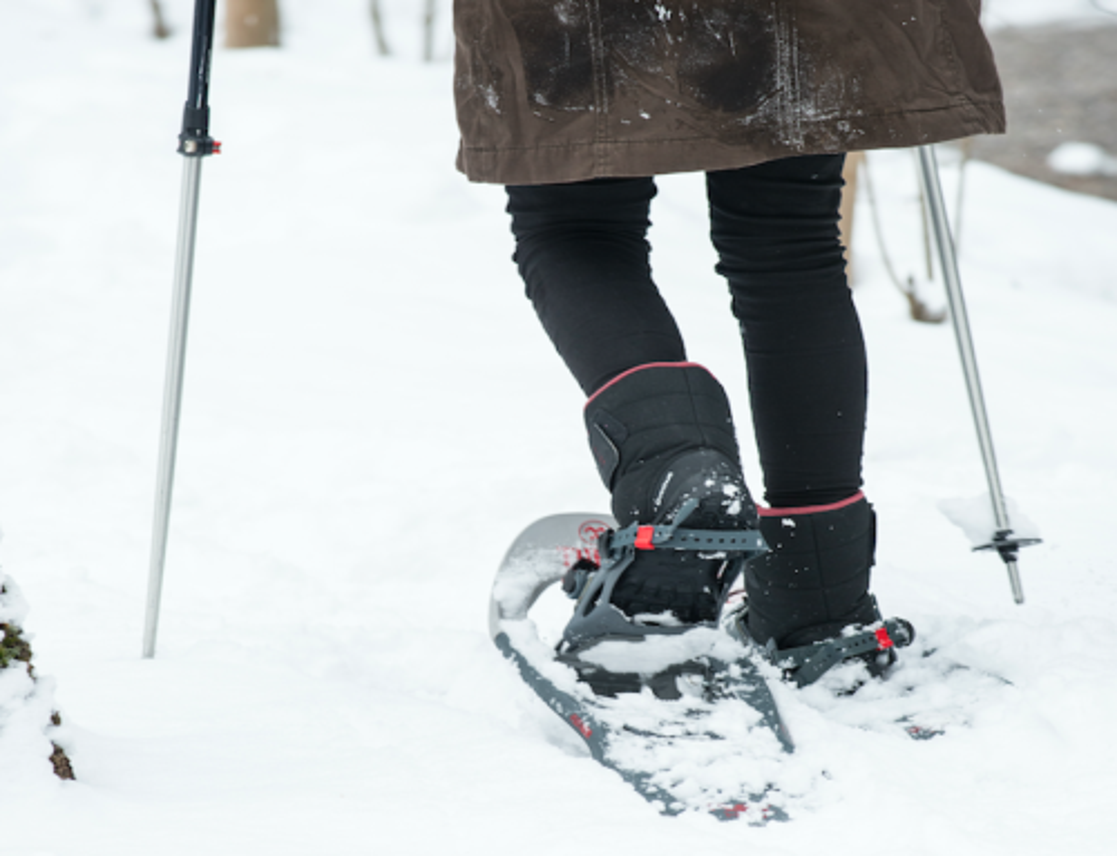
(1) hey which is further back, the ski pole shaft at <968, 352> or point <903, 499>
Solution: Point <903, 499>.
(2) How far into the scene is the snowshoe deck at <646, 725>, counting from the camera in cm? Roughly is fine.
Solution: Around 154 centimetres.
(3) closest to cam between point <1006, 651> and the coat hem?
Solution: The coat hem.
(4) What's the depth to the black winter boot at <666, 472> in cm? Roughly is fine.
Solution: Around 148 centimetres.
